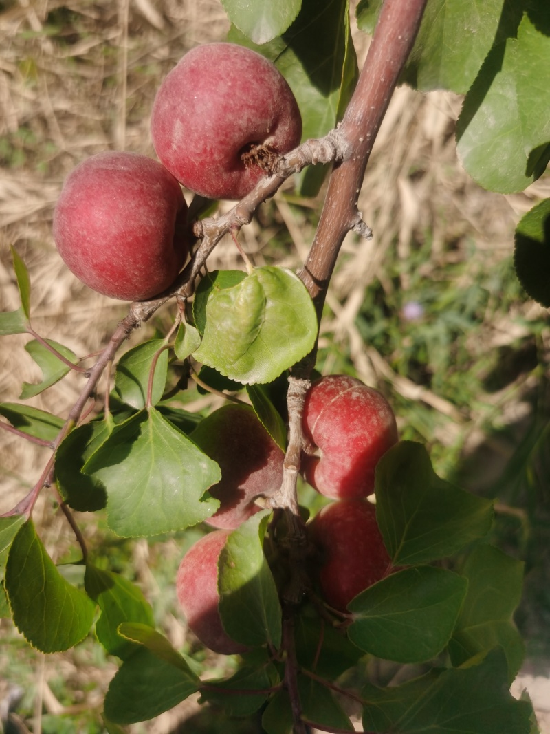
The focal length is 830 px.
depth from camera for the red apricot at x=223, y=118
[A] 23.8 cm
[B] 34.9 cm
[A] 23.8 cm
Find the depth of the green leaf at x=249, y=587.
[A] 53.3 cm
[B] 24.7 cm
[C] 114.9 cm
[D] 247.6 cm
[B] 24.7 cm
How far away from the viewer does the spot at x=91, y=261 sit?
[A] 24.6 cm
[B] 35.1 cm
[A] 24.6 cm
How far does the spot at x=387, y=39 lie from the point of view of this shot?
[A] 23.7 cm
[B] 36.7 cm
[A] 23.7 cm
What distance is the spot at x=372, y=423 from the camera at?
[A] 28.5 cm
[B] 14.9 cm
[A] 28.5 cm
Camera-to-spot at x=438, y=509 range?
[A] 123.2 cm
[B] 56.2 cm
[C] 11.7 cm
[D] 25.7 cm
[D] 25.7 cm
